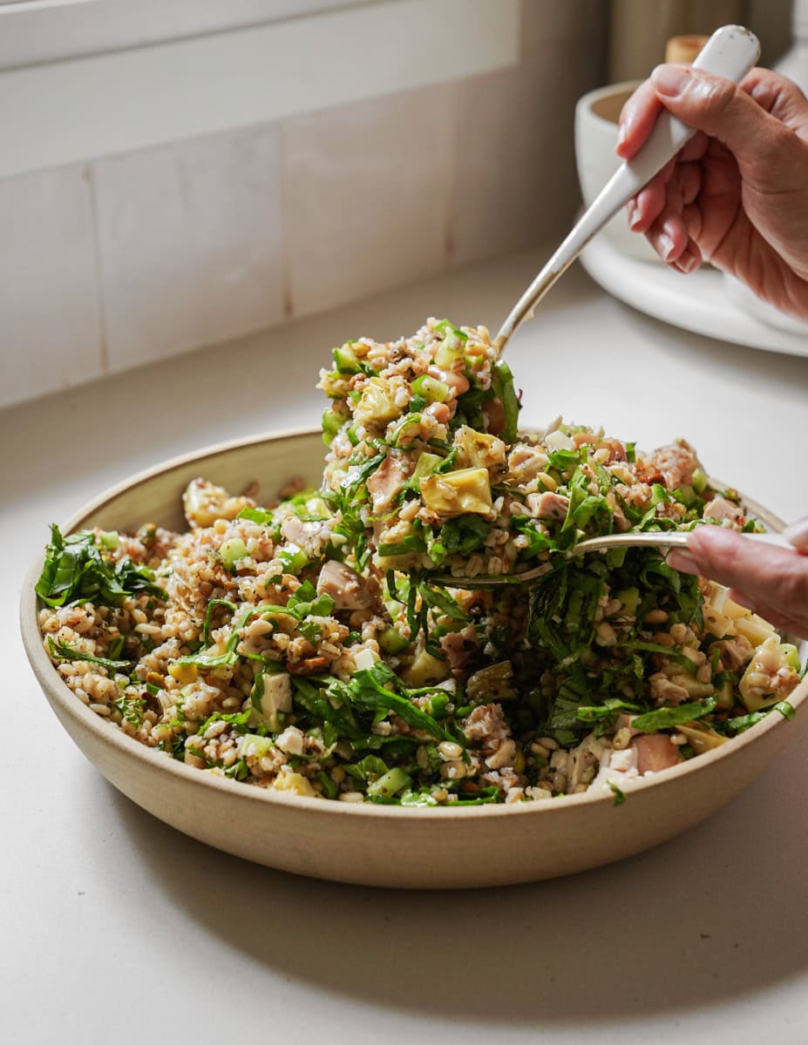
Physically, the white handle at x=637, y=169 is about 0.179 m in length.
The metal utensil at x=599, y=545 sits 0.797 m from the camera.
